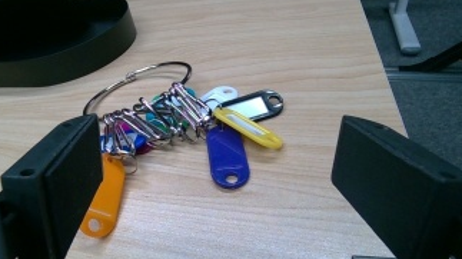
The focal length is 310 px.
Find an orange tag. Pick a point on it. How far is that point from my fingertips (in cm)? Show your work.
Where the fingertips would meet: pixel (215, 139), depth ≈ 11.2 cm
Orange tag: pixel (99, 221), depth ≈ 16.0 cm
Forward = object depth - fingertip depth = 16.0 - 11.2 = 4.8 cm
Right of the fingertips ≈ -5.6 cm
Down from the fingertips ≈ 4.5 cm
Straight-line distance = √(forward² + right² + down²) = √(4.8² + (-5.6)² + 4.5²) = 8.6 cm
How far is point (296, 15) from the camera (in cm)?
31.4
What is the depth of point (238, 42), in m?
0.293
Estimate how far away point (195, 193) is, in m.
0.171
